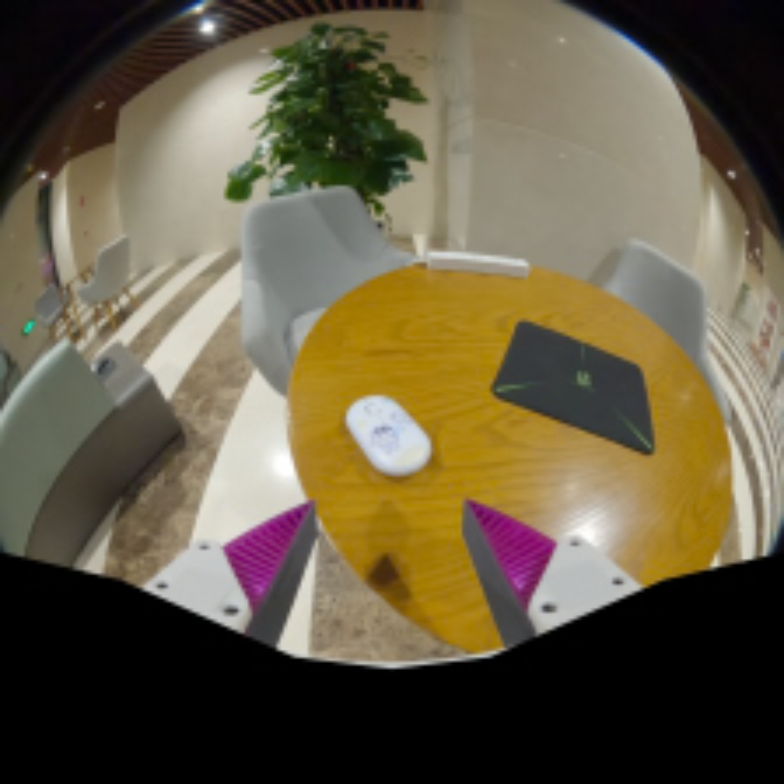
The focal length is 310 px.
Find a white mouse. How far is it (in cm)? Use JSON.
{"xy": [386, 435], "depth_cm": 28.3}
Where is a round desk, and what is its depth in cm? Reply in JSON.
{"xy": [474, 421], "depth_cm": 32.6}
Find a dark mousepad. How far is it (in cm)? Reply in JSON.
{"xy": [575, 376], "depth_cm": 37.6}
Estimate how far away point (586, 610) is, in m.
0.053
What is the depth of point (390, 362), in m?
0.401
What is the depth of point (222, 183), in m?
2.677
